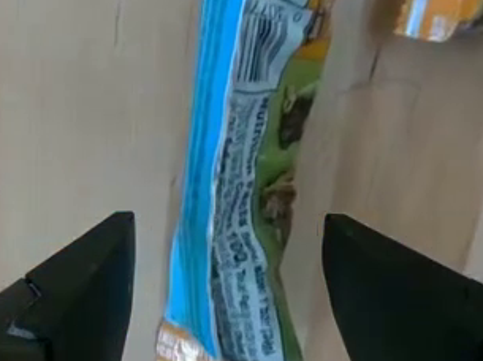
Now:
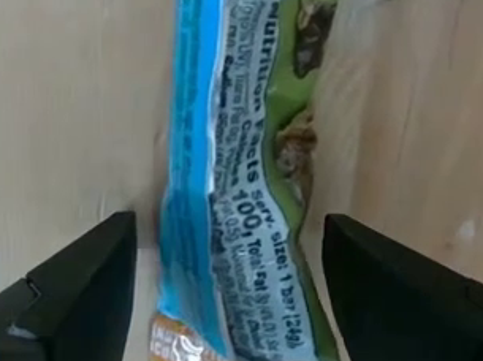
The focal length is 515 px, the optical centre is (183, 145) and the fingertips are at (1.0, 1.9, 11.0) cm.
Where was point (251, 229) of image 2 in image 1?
[240, 262]
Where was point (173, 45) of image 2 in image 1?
[190, 117]
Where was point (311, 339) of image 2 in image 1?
[281, 349]
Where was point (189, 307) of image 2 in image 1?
[189, 318]
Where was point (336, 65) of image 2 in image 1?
[315, 134]
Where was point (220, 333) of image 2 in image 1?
[212, 340]
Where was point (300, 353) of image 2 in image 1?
[272, 360]
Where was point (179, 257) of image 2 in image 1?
[184, 278]
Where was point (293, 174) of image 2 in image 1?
[275, 221]
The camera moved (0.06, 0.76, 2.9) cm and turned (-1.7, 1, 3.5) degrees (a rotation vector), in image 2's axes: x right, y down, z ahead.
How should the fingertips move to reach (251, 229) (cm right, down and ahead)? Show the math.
Match in image 1: (240, 262)
Lens distortion: small
With the camera's turn undone = (240, 262) rotated by (1.7, -1, -3.5) degrees = (237, 242)
Parallax in x = 237 - 251 = -14 px
Pixels from centre = 237 - 183 = 54 px
Depth = (focal length · move right - pixels from centre · move ahead) / parallax = (515 · 0.06 - 54 · 2.9) / (-14) = (30.9 - 156.6) / (-14) = -125.7 / (-14) = 9.0 cm
Right of the camera = (x - centre x) · depth / focal length = (251 - 183) · 9.0 / 515 = 1.2 cm
Down from the camera = (y - centre y) · depth / focal length = (229 - 145) · 9.0 / 515 = 1.5 cm
Offset = (right, down, depth) - fingertips = (1.2, 1.5, 9.0) - (1.0, 1.9, 11.0) = (0.2, -0.4, -2.0) cm
Between the fingers? maybe
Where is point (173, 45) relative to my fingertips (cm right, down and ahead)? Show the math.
Match in image 1: (190, 117)
Lens distortion: small
With the camera's turn undone = (190, 117) rotated by (1.7, -1, -3.5) degrees = (179, 102)
Parallax in y = 102 - 45 = 57 px
Pixels from centre = 102 - 145 = -43 px
Depth = (focal length · move down - pixels from centre · move ahead) / parallax = (515 · 0.76 - (-43) · 2.9) / 57 = (391.4 - (-124.7)) / 57 = 516.1 / 57 = 9.1 cm
Right of the camera = (x - centre x) · depth / focal length = (173 - 183) · 9.1 / 515 = -0.2 cm
Down from the camera = (y - centre y) · depth / focal length = (45 - 145) · 9.1 / 515 = -1.8 cm
Offset = (right, down, depth) - fingertips = (-0.2, -1.8, 9.1) - (1.0, 1.9, 11.0) = (-1.2, -3.7, -1.9) cm
Between the fingers? no
